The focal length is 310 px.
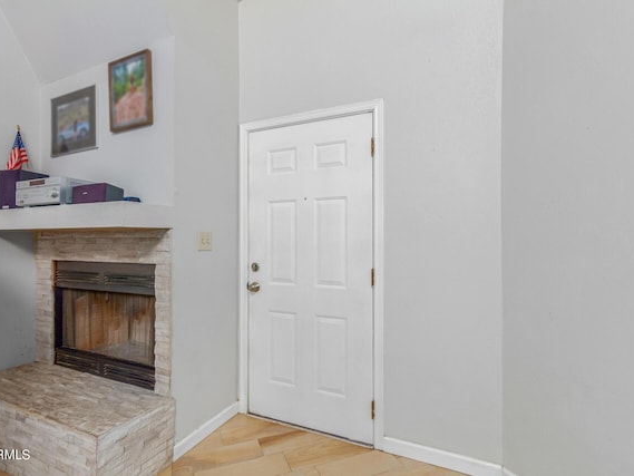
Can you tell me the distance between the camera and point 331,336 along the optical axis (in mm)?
2002

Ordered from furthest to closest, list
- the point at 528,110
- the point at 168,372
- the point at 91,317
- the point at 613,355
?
the point at 91,317
the point at 168,372
the point at 528,110
the point at 613,355

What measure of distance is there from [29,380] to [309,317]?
1.85 metres

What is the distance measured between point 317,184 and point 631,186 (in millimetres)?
1445

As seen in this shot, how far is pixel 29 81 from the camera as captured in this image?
7.27 feet

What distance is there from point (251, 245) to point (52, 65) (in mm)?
1929

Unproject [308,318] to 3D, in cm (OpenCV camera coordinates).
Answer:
(-6, 54, 206)

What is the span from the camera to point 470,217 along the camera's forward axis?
1.69m

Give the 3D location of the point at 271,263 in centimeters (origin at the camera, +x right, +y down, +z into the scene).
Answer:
(-33, 18, 217)

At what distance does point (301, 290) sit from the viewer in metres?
2.08

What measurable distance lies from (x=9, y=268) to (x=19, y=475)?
1317 mm

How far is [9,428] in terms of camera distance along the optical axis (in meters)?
1.61

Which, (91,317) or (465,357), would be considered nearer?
(465,357)

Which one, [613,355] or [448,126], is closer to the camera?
[613,355]

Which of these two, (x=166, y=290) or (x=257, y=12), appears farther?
(x=257, y=12)

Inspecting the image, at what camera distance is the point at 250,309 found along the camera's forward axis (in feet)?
7.32

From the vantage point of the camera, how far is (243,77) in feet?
7.38

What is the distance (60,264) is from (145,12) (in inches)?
71.1

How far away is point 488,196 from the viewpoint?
1663 millimetres

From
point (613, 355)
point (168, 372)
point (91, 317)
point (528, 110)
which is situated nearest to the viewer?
point (613, 355)

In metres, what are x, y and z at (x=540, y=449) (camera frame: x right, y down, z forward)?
(0.99, 0.94, 1.39)

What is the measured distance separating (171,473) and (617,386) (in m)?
2.05

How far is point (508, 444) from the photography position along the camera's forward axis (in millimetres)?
1582
